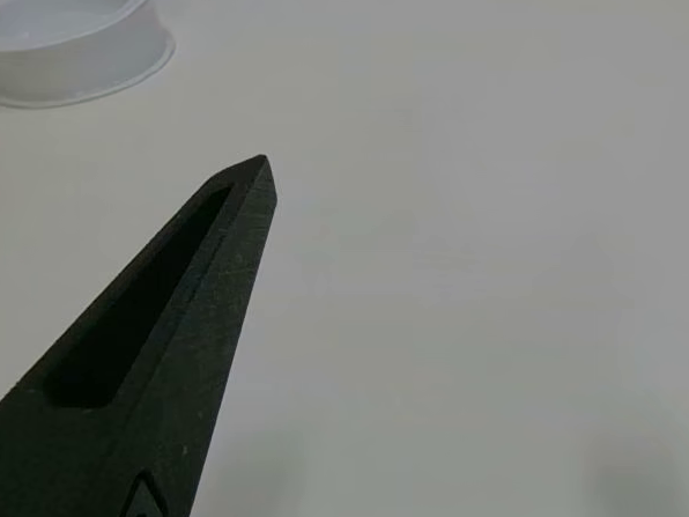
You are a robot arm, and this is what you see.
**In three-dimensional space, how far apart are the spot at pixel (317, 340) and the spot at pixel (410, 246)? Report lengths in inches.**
approx. 2.2 in

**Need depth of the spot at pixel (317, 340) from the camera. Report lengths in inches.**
approx. 10.8 in

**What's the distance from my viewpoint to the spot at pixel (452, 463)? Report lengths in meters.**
approx. 0.228 m

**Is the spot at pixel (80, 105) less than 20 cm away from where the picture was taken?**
no

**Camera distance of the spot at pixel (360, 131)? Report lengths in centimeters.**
approx. 37.1 cm

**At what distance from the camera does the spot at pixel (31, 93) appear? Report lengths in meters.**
approx. 0.425 m

